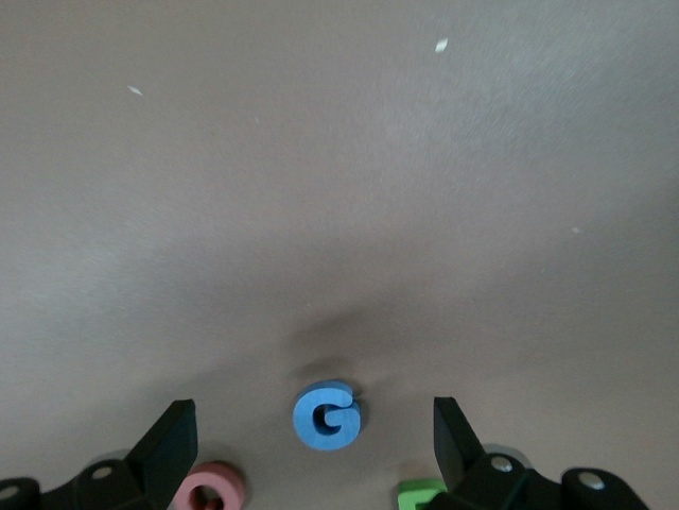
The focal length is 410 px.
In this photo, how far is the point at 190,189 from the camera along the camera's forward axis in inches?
7.28

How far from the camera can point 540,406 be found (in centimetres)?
19.0

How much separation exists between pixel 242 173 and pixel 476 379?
142mm

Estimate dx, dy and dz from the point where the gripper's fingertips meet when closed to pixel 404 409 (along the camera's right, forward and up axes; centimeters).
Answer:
(4.1, 3.0, -1.3)

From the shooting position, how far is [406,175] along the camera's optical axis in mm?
179

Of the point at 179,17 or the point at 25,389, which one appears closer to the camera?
the point at 179,17

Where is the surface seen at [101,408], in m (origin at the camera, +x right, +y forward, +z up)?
(-0.120, 0.203, -0.076)

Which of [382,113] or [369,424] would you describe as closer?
[382,113]

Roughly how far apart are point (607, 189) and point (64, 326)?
258mm

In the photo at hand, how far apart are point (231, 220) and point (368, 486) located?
14.4cm

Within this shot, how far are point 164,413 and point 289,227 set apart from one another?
0.291ft

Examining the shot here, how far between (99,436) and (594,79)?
28.3cm

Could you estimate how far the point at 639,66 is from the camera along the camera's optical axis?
0.168 metres

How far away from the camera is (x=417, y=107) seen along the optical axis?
175 mm

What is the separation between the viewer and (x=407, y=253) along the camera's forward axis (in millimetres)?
183

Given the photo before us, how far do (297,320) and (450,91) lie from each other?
0.121 meters

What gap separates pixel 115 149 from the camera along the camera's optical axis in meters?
0.184

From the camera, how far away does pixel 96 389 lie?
0.202m

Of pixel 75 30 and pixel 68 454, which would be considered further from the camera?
pixel 68 454

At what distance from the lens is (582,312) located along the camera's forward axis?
0.183 m

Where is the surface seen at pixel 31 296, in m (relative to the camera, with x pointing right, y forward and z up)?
(-0.150, 0.197, -0.019)

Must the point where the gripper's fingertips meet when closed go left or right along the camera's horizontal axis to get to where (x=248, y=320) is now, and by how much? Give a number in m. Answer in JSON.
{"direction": "left", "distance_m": 0.033}

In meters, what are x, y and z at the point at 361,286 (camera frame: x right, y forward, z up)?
(0.009, 0.187, -0.013)

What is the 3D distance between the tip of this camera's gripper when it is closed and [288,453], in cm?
5.4

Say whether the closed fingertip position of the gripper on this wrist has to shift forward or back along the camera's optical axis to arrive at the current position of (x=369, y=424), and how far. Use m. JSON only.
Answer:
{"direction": "forward", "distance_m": 0.032}
